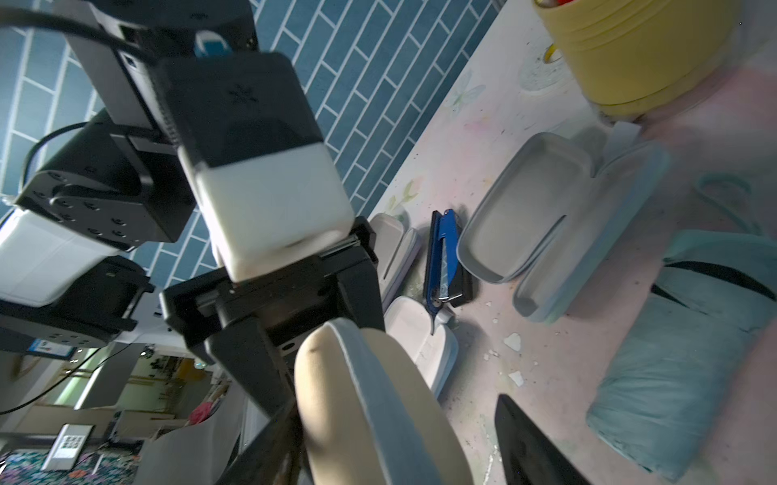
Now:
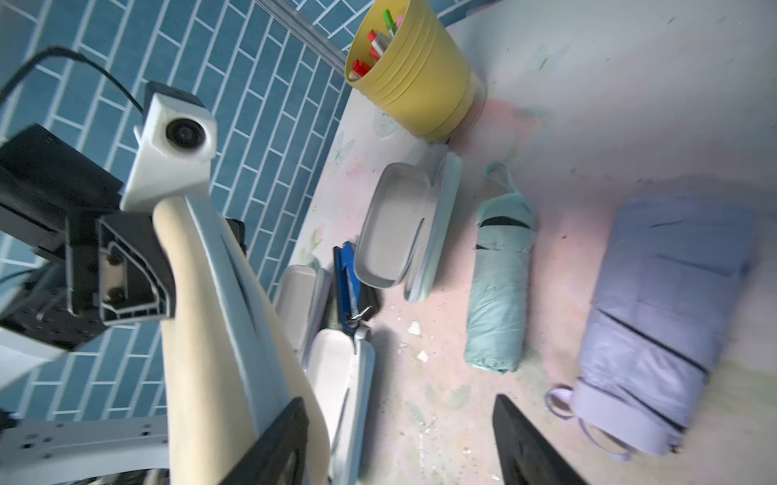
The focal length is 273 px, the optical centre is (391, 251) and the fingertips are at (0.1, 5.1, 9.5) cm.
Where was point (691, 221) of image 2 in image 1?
out of view
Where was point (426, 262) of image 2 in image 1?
[568, 284]
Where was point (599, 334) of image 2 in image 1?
out of view
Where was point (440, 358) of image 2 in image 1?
[542, 393]
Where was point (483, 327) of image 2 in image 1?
[639, 405]
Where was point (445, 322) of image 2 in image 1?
[560, 354]
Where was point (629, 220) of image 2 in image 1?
out of view
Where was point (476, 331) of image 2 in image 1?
[625, 403]
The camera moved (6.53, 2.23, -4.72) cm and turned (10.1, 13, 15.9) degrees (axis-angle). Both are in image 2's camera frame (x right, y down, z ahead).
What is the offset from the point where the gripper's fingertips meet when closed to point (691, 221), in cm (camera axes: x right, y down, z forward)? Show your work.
In image 1: out of view, so can't triangulate
Depth ≈ 17.4 cm
Right of the camera = (x − centre x) × depth ÷ focal length = (691 − 391) × 17.4 ÷ 273 = 19.1 cm
Down from the camera = (y − centre y) × depth ÷ focal length = (221 − 251) × 17.4 ÷ 273 = -1.9 cm
Offset = (right, down, depth) − fingertips = (19.1, -1.9, 17.4) − (0.1, 5.1, 9.5) = (19.0, -7.0, 7.9) cm
Is that point where the fingertips would close? no
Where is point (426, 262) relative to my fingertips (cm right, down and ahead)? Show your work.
In image 1: (568, 284)
Lens distortion: small
With the camera's turn undone = (568, 284) rotated by (-10.1, -13, -15.9) degrees = (501, 289)
Parallax in x = 501 − 426 = 75 px
Pixels from centre = 501 − 391 = 110 px
Depth = (focal length × move right − pixels from centre × move ahead) ÷ parallax = (273 × 6.53 − 110 × (-4.72)) ÷ 75 = (1782.69 − (-519.2)) ÷ 75 = 2301.89 ÷ 75 = 30.7 cm
Right of the camera = (x − centre x) × depth ÷ focal length = (426 − 391) × 30.7 ÷ 273 = 3.9 cm
Down from the camera = (y − centre y) × depth ÷ focal length = (262 − 251) × 30.7 ÷ 273 = 1.2 cm
Offset = (right, down, depth) − fingertips = (3.9, 1.2, 30.7) − (0.1, 5.1, 9.5) = (3.8, -3.9, 21.2) cm
Is that point where the fingertips would close? no
